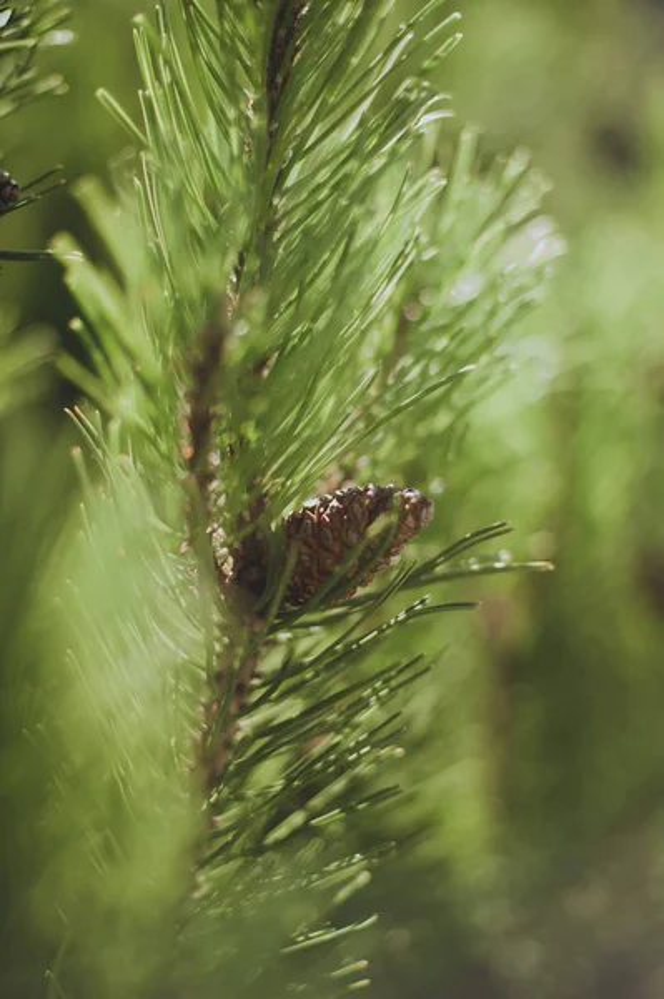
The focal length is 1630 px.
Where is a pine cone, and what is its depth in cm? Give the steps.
Pixel: (346, 535)
Endpoints: (285, 593), (420, 493)
Apparent size = √((420 - 285)² + (593 - 493)²) = 168 px
Real size ≈ 4.5 cm
Depth = focal length × real size / apparent size = 1630 × 4.5 / 168 = 43.7 cm
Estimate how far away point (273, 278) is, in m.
0.414
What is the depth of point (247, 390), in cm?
41.3
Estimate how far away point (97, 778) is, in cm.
39.5
